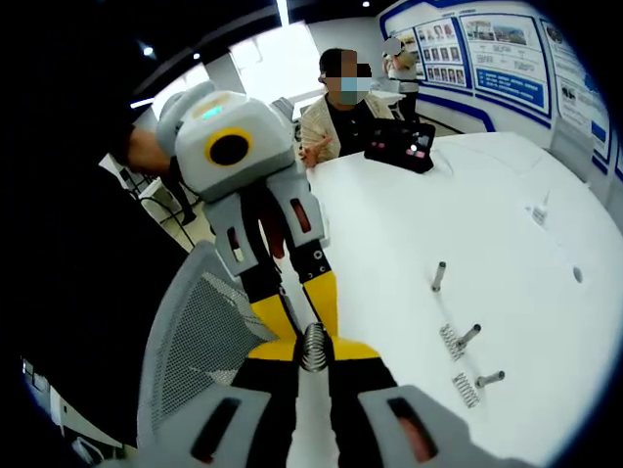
Q1. What's the distance to the point at 447,358 from the camera position?
A1. roughly 18.3 centimetres

Q2. How much depth separates the point at 194,88 from the point at 375,214?
A2. roughly 32.5 centimetres

Q3. Estimate how far from the lens the point at 201,257 is.
A3. roughly 27.1 centimetres

Q4. how much further is the point at 352,185 than the point at 198,92 from the cam
A4. roughly 43.5 centimetres

Q5. What's the camera depth reading for the point at 420,200?
A5. roughly 41.0 centimetres

